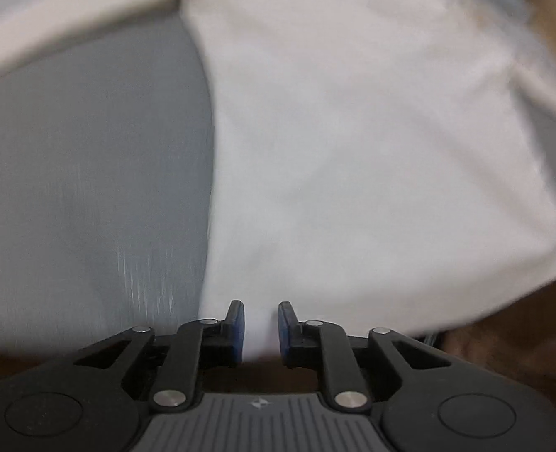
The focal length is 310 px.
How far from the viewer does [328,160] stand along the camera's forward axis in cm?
19.6

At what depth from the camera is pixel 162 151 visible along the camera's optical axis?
17.6 centimetres

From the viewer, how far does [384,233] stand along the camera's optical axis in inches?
7.44

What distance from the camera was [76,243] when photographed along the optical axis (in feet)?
0.489

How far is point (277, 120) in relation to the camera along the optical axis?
198mm

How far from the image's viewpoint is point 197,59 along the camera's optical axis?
0.204 meters

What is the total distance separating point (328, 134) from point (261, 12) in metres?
0.146

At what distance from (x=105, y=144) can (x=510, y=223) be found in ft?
1.072

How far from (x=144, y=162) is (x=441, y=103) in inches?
9.85

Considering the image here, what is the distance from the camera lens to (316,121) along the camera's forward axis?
205 mm

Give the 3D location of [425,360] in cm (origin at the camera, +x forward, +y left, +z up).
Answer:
(7.7, -4.4, -3.9)

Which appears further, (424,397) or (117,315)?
(117,315)

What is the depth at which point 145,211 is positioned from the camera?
16.3 centimetres

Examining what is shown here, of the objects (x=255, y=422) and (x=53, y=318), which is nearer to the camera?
(x=255, y=422)

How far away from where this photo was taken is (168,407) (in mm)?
54

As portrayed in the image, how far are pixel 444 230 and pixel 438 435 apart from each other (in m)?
0.183

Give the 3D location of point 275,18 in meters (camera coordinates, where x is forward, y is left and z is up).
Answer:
(0.235, 0.000, 0.190)

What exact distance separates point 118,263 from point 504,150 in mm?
346

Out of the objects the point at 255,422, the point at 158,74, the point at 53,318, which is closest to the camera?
the point at 255,422

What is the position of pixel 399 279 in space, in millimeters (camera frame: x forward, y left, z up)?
(183, -77, -34)

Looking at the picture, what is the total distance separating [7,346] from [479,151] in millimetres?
393

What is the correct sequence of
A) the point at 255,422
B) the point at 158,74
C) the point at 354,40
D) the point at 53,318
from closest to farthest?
the point at 255,422 < the point at 53,318 < the point at 158,74 < the point at 354,40
